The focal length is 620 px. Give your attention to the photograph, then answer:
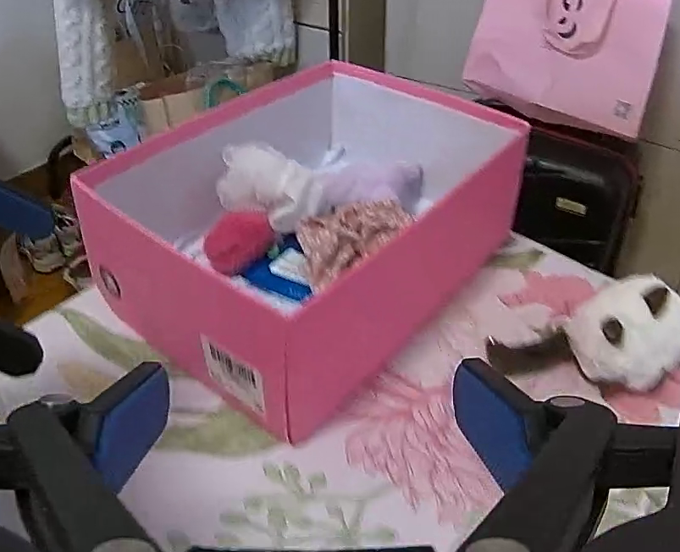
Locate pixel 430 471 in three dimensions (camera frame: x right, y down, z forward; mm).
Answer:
(53, 114, 355)

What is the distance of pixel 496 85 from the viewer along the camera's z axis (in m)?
0.991

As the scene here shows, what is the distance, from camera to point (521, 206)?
99.7 cm

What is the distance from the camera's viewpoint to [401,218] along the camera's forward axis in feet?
1.458

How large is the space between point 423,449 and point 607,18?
2.640ft

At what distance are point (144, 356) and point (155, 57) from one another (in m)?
1.510

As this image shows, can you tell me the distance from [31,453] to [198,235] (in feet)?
1.465

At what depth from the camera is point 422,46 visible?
118.7 cm

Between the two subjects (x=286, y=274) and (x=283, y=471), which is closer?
(x=283, y=471)

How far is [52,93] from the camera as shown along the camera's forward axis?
5.520 ft

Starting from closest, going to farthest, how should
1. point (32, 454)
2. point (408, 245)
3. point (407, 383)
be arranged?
point (32, 454) < point (408, 245) < point (407, 383)

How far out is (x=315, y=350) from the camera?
0.328 meters

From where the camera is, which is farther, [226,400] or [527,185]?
[527,185]

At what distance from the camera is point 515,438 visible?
106 millimetres

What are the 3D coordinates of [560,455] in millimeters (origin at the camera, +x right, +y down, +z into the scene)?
(31, 25, 82)

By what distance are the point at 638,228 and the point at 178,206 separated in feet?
3.188

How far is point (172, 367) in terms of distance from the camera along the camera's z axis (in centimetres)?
41.4

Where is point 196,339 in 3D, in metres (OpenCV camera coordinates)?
(-0.085, 0.039, 0.370)

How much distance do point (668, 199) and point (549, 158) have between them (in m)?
0.314

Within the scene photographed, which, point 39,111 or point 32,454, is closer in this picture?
point 32,454

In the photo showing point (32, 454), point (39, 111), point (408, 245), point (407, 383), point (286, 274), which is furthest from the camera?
point (39, 111)

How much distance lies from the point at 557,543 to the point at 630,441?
0.036 meters

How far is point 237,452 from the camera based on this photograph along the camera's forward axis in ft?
1.189
